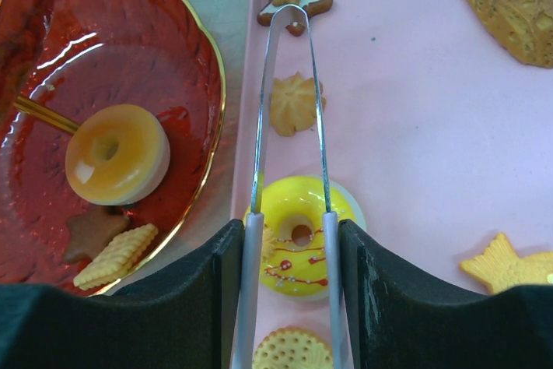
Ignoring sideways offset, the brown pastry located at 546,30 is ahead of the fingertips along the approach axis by 9.9 cm.
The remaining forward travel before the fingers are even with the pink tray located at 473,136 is 6.3 cm.
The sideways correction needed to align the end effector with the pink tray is 10.3 cm to the right.
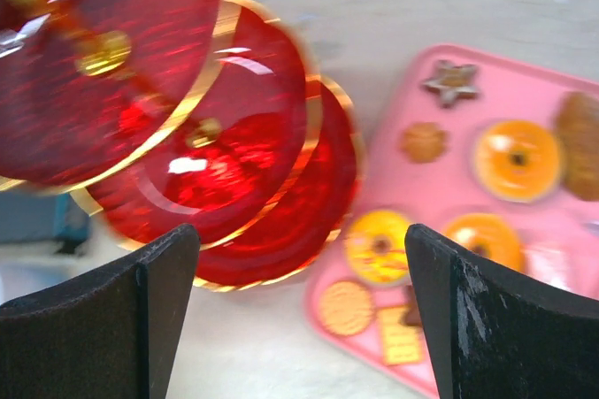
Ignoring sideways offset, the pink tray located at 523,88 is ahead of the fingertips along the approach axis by 21.9 cm.
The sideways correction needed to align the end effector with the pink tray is 20.7 cm to the right.
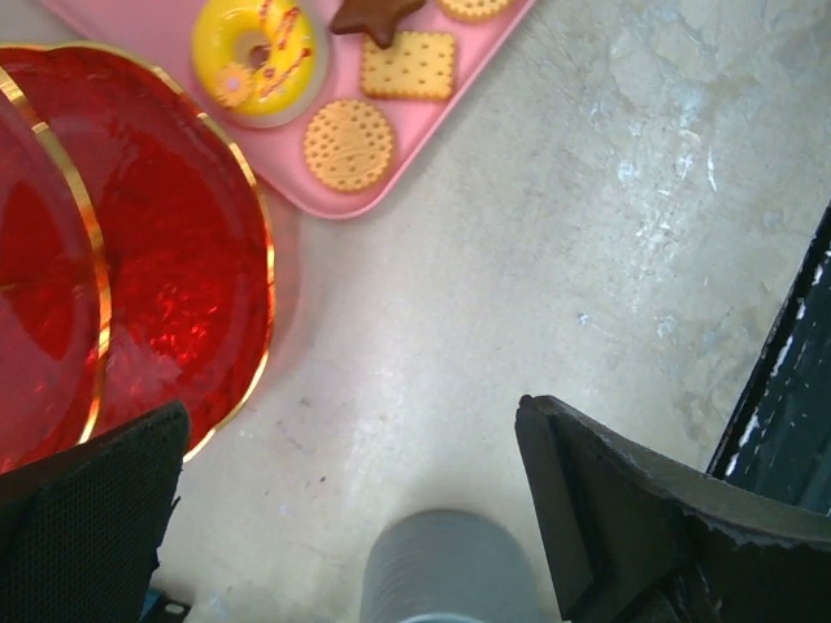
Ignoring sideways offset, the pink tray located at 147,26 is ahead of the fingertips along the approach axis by 23.7 cm.
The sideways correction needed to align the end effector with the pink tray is 12.4 cm to the left.
